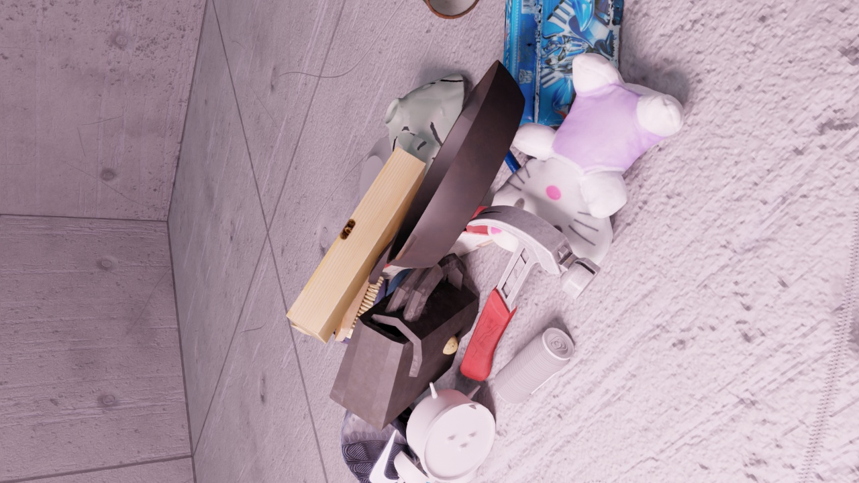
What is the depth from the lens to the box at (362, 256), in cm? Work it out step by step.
Opposite edges: (418, 158), (304, 334)
Actual size across the line of sight: about 28.8 cm
Size in pixels = sqrt((418 - 304)^2 + (334 - 158)^2) = 210 px
Focal length: about 620 px
Depth = focal length * actual size / size in pixels = 620 * 28.8 / 210 = 85.0 cm
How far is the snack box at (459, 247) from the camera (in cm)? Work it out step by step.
Opposite edges: (381, 271), (486, 206)
Actual size across the line of sight: about 17.2 cm
Size in pixels = sqrt((486 - 381)^2 + (271 - 206)^2) = 123 px
Depth = focal length * actual size / size in pixels = 620 * 17.2 / 123 = 86.7 cm
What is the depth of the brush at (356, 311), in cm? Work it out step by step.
Opposite edges: (383, 277), (335, 341)
Actual size across the line of sight: about 11.6 cm
Size in pixels = sqrt((383 - 335)^2 + (341 - 277)^2) = 80 px
Depth = focal length * actual size / size in pixels = 620 * 11.6 / 80 = 89.9 cm
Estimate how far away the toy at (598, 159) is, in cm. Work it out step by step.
Opposite edges: (669, 95), (574, 255)
Actual size across the line of sight: about 18.1 cm
Size in pixels = sqrt((669 - 574)^2 + (255 - 95)^2) = 186 px
Depth = focal length * actual size / size in pixels = 620 * 18.1 / 186 = 60.3 cm
